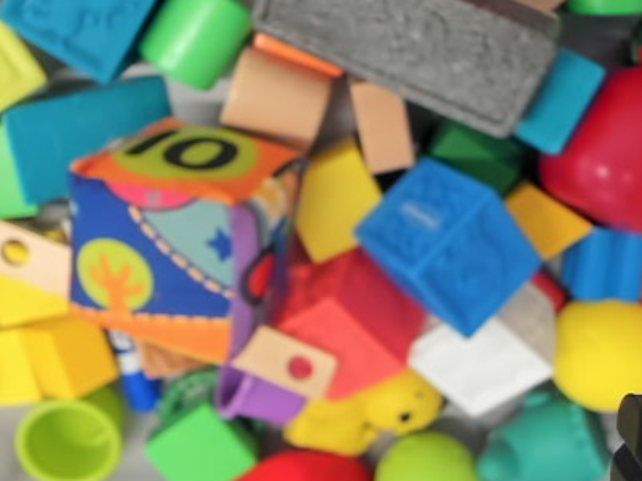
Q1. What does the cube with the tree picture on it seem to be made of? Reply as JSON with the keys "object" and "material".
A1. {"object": "cube with tree picture", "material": "fabric"}

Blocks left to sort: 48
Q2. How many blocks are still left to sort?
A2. 48 blocks

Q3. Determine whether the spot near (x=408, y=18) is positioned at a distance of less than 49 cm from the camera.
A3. Yep

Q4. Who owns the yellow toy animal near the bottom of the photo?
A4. Can't tell from the photo.

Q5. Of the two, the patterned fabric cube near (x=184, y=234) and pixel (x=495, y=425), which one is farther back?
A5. It would be pixel (x=495, y=425).

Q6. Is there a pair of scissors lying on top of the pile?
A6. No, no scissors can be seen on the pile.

